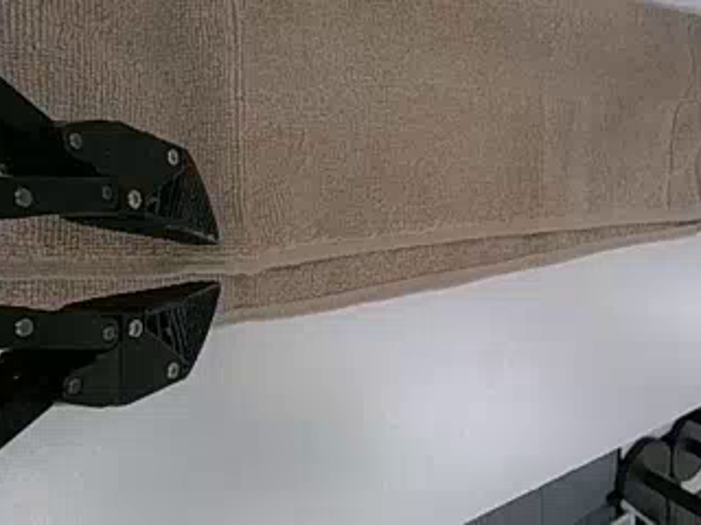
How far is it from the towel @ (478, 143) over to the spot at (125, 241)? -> about 200 millimetres
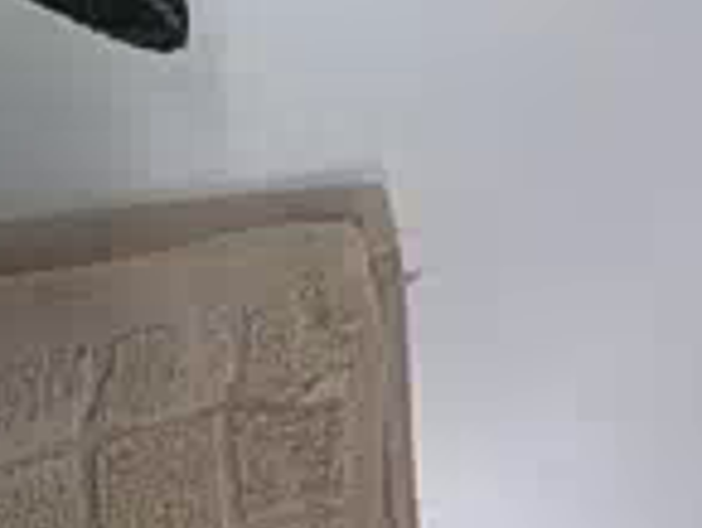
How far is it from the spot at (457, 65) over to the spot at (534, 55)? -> about 27 millimetres
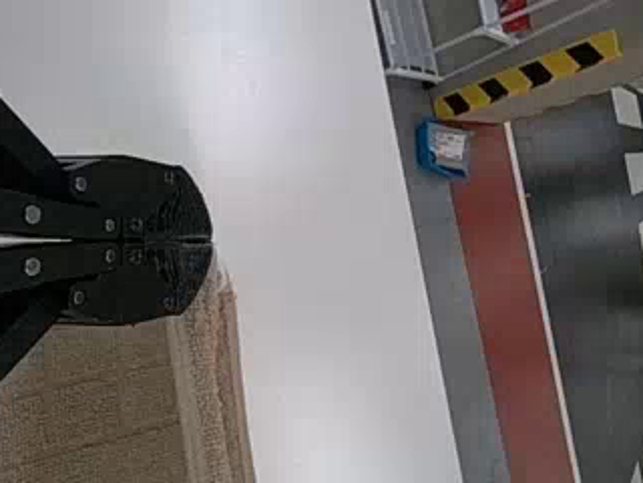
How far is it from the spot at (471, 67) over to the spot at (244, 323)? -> about 1910 millimetres
